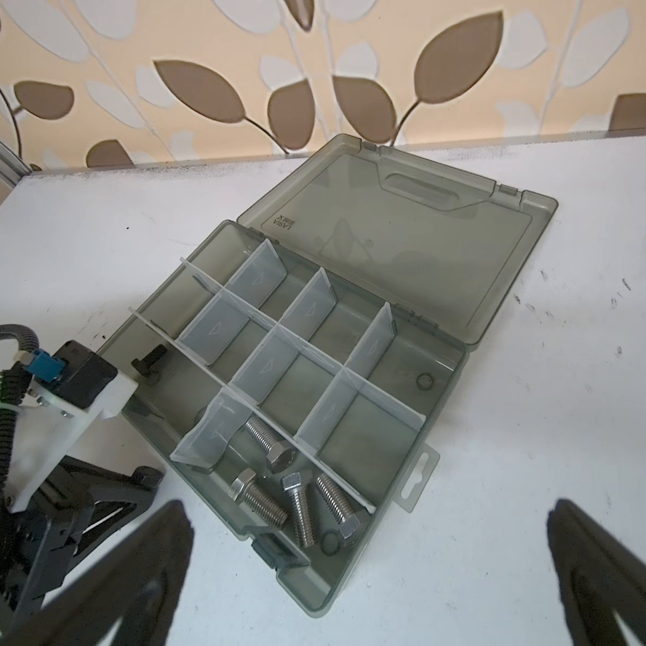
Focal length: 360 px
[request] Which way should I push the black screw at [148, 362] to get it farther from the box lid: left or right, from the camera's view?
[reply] left
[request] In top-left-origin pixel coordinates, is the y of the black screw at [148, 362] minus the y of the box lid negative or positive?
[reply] positive
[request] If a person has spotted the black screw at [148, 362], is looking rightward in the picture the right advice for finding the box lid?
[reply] yes
